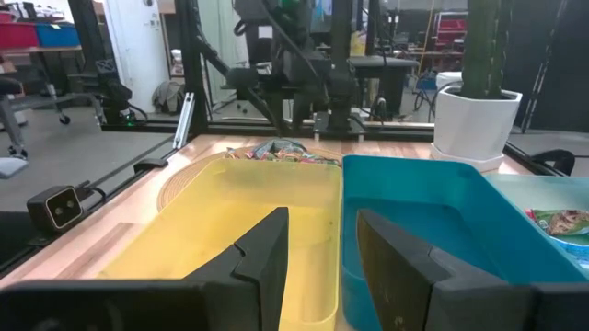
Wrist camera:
**Measure the straight-line distance from pixel (435, 203) to pixel (104, 98). Measure in centimetres.**
approximately 82.4 cm

**What's the depth of pixel (435, 203) in this frame, in centimetres?**
approximately 45.5 cm

**Along the viewing direction, how far away is pixel (172, 251), in centimetres?**
approximately 32.7 cm

**please estimate depth for pixel (309, 20)
Measure in centimetres.**
approximately 43.7 cm

**What's the z-distance of pixel (525, 122) from the camera, in centimetres?**
approximately 359.9 cm

